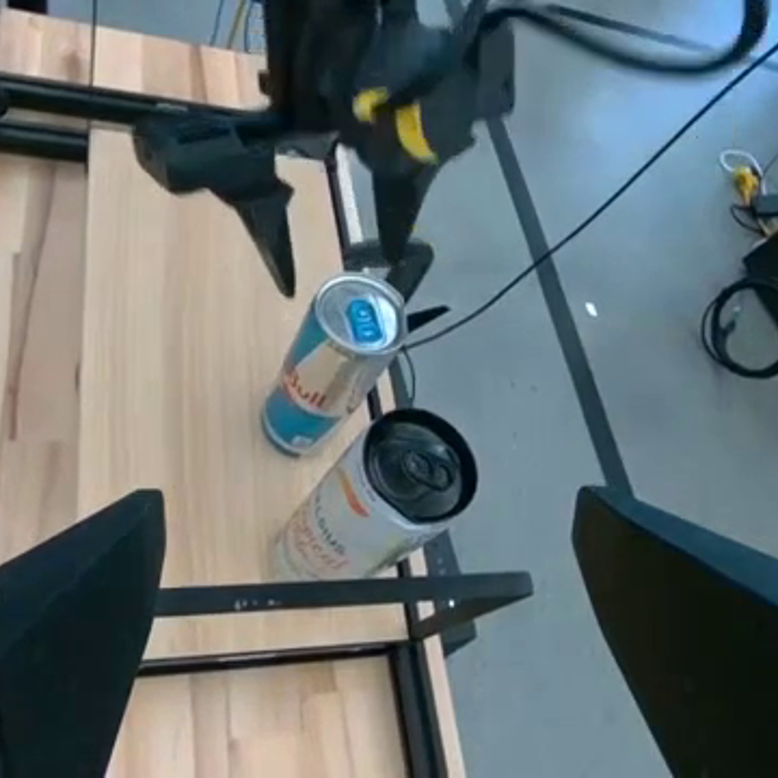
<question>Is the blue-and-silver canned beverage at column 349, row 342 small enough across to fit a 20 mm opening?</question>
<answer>nope</answer>
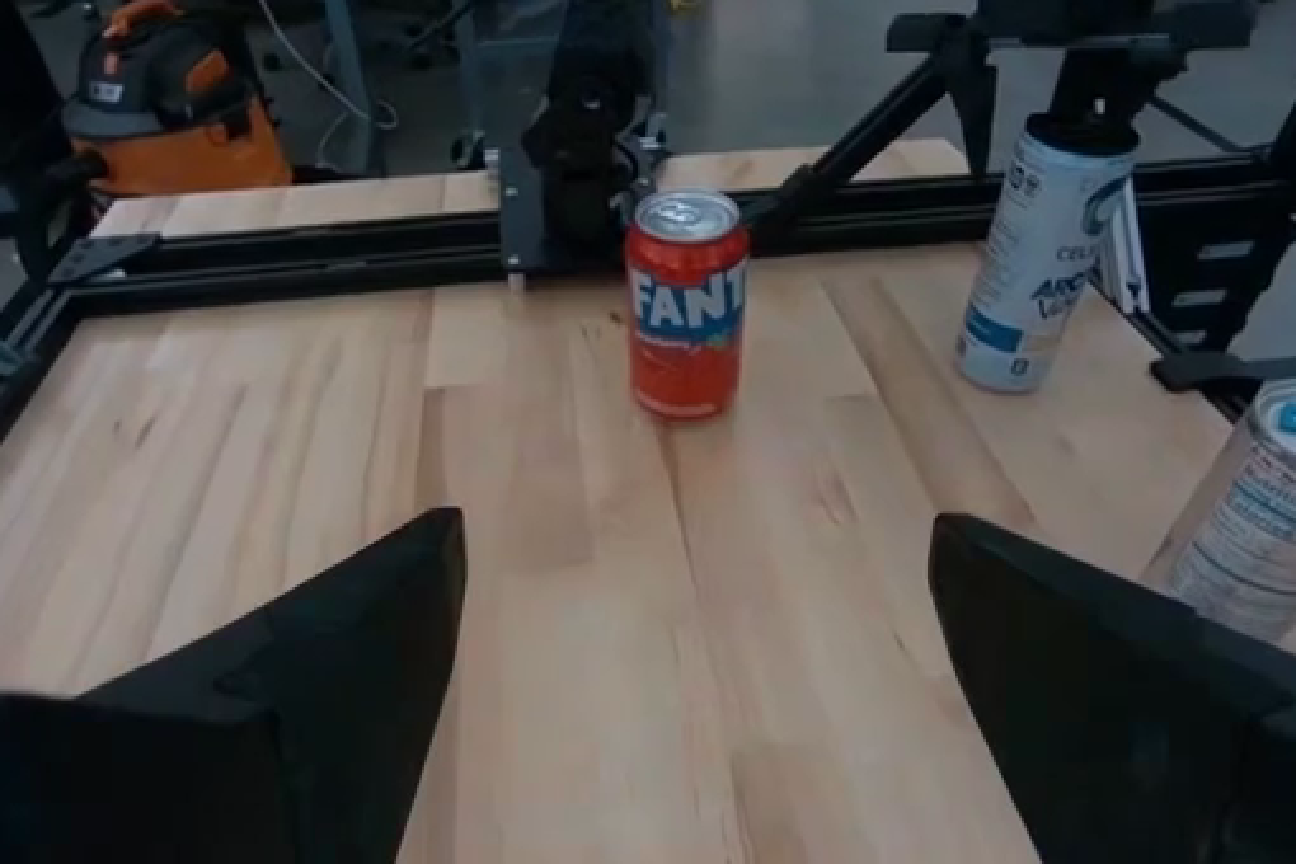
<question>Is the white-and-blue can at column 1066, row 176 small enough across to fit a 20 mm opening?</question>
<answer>nope</answer>
